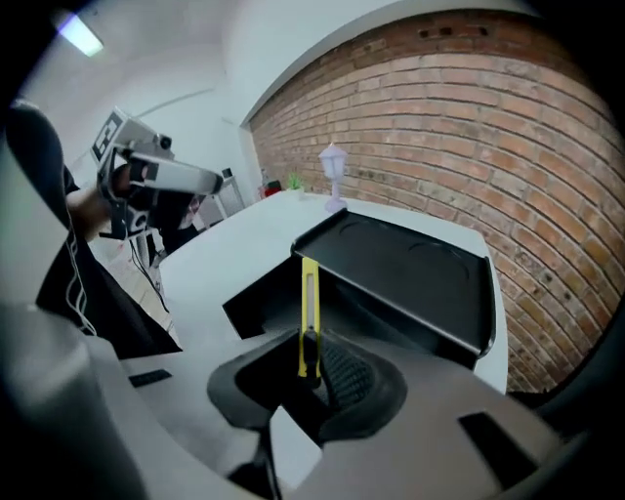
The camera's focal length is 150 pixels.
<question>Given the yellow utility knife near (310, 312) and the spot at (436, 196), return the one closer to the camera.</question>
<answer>the yellow utility knife near (310, 312)</answer>
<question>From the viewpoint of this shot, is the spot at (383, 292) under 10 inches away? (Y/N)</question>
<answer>Y</answer>
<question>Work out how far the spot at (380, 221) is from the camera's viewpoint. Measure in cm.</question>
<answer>about 21.2 centimetres</answer>
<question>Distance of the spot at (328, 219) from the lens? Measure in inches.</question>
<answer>about 9.0 inches</answer>
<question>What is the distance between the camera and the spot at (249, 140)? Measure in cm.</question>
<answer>about 161.7 centimetres</answer>
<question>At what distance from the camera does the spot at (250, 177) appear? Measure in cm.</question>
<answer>about 187.1 centimetres</answer>
